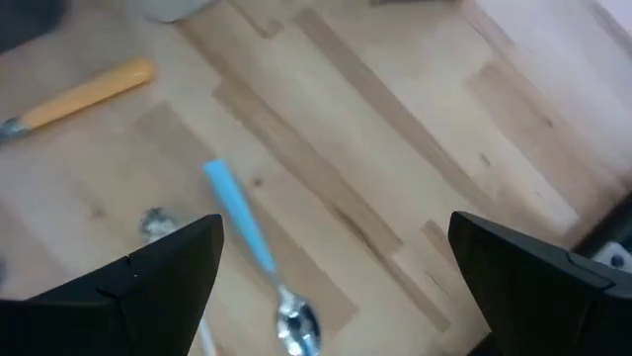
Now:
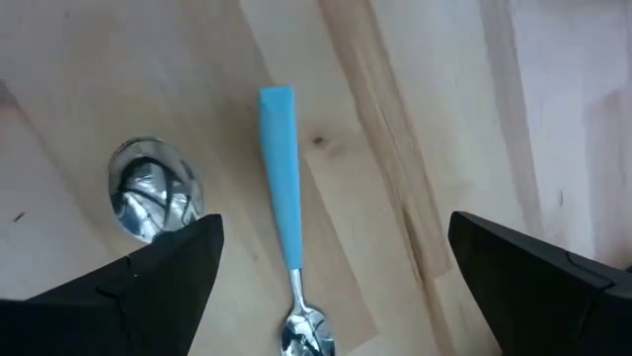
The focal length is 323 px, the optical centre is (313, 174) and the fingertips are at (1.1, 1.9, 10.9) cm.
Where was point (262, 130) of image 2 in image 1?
[214, 189]
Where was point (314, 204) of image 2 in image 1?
[272, 225]
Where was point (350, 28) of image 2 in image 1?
[250, 110]
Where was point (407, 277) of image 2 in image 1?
[365, 259]
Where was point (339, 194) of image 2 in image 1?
[285, 212]
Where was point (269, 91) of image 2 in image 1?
[210, 164]
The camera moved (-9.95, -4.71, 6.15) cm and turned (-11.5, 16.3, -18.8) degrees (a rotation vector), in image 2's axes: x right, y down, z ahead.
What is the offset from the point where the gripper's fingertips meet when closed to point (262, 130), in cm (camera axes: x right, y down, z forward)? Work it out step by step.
Match in image 1: (214, 189)
Lens distortion: small
With the camera's turn undone = (214, 189) rotated by (11.5, -16.3, 18.8) degrees = (110, 67)
Disparity in x = 110 − 262 = -152 px
Pixels from centre = 110 − 313 = -203 px
Depth = (focal length × move right − pixels from centre × move ahead) / disparity = (323 × (-9.95) − (-203) × 6.15) / (-152) = (-3213.85 − (-1248.45)) / (-152) = -1965.4 / (-152) = 12.9 cm
Right of the camera = (x − centre x) × depth / focal length = (262 − 313) × 12.9 / 323 = -2.0 cm
Down from the camera = (y − centre y) × depth / focal length = (130 − 174) × 12.9 / 323 = -1.8 cm
From the fingertips = (right, down, depth) − fingertips = (-2.0, -1.8, 12.9) − (1.1, 1.9, 10.9) = (-3.1, -3.7, 2.0) cm
Between the fingers? no
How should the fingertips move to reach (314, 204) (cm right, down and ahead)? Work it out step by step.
Match in image 1: (272, 225)
Lens distortion: small
With the camera's turn undone = (272, 225) rotated by (11.5, -16.3, 18.8) degrees = (170, 129)
Disparity in x = 170 − 314 = -144 px
Pixels from centre = 170 − 313 = -143 px
Depth = (focal length × move right − pixels from centre × move ahead) / disparity = (323 × (-9.95) − (-143) × 6.15) / (-144) = (-3213.85 − (-879.45)) / (-144) = -2334.4 / (-144) = 16.2 cm
Right of the camera = (x − centre x) × depth / focal length = (314 − 313) × 16.2 / 323 = 0.1 cm
Down from the camera = (y − centre y) × depth / focal length = (204 − 174) × 16.2 / 323 = 1.5 cm
From the fingertips = (right, down, depth) − fingertips = (0.1, 1.5, 16.2) − (1.1, 1.9, 10.9) = (-1.0, -0.4, 5.3) cm
Between the fingers? no
